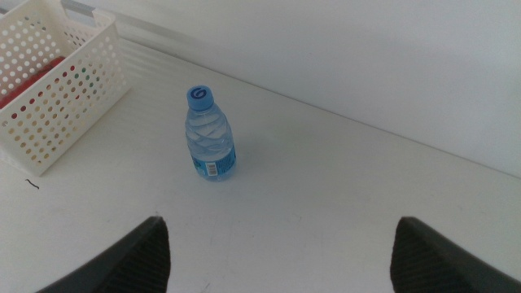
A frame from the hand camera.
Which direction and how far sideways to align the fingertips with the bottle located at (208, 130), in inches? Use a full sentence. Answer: Laterally, the bottle located at (208, 130) lies away from the gripper tips by 3.0 in left.
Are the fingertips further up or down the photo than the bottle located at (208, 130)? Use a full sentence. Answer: In the photo, the fingertips appear further down.
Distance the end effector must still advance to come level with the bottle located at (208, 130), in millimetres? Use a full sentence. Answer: Along the tool axis, the bottle located at (208, 130) sits beyond the tool tip by 353 mm.
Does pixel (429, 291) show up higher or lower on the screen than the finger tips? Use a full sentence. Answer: Pixel (429, 291) is lower in the shot.
